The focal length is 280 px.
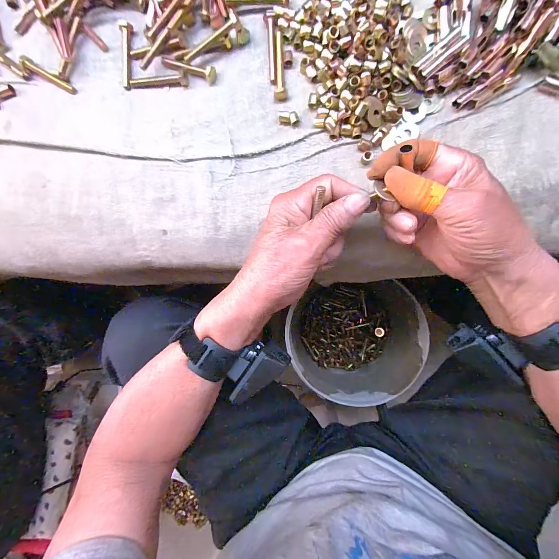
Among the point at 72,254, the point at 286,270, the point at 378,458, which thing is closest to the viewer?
the point at 286,270

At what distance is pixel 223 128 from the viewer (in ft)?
0.962

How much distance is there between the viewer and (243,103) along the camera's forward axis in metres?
0.293

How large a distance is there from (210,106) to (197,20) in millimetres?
93

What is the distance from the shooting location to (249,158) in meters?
0.292

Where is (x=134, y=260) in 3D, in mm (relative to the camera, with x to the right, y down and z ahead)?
(-158, -21, 304)

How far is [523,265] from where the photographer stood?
0.202 m

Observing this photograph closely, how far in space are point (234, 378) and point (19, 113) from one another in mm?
387

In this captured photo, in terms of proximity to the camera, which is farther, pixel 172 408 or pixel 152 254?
pixel 152 254

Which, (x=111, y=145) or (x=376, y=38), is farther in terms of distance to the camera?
(x=111, y=145)

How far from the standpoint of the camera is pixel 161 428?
24.3 centimetres

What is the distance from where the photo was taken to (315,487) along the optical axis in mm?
322

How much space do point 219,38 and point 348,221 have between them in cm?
24.5

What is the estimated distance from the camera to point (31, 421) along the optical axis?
517mm

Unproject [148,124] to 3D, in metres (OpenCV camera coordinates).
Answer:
(-0.142, -0.167, 0.302)

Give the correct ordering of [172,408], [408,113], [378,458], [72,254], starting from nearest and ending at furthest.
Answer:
[172,408]
[408,113]
[72,254]
[378,458]

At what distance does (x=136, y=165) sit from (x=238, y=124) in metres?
0.116

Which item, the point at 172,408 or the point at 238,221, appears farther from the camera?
the point at 238,221

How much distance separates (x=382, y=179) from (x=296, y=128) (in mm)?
127

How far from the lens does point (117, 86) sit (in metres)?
0.314

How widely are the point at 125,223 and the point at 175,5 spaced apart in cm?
22.6

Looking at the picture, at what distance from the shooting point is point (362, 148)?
275 mm

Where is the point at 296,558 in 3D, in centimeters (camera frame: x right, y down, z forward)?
(1.3, 21.4, 21.5)
